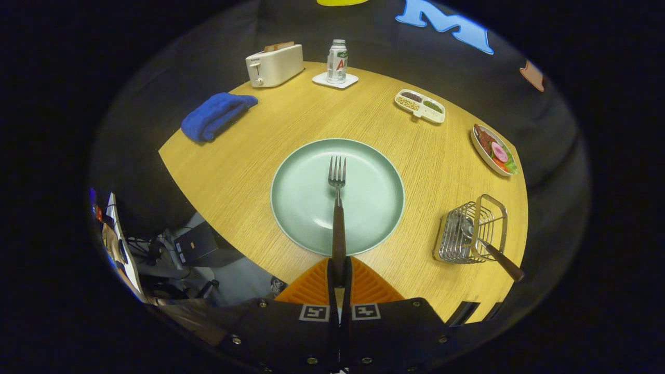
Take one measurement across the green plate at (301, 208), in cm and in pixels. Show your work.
Physical size ≈ 20.7 cm
Opposite edges: (270, 200), (403, 193)
Apparent size = √((403 − 270)² + (200 − 193)²) = 133 px
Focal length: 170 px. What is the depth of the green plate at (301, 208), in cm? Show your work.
Depth = focal length × physical size ÷ apparent size = 170 × 20.7 ÷ 133 = 26.5 cm
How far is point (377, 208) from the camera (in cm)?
26.1
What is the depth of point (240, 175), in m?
0.29
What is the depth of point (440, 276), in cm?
21.5
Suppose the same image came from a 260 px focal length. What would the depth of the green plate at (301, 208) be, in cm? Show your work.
Depth = focal length × physical size ÷ apparent size = 260 × 20.7 ÷ 133 = 40.5 cm
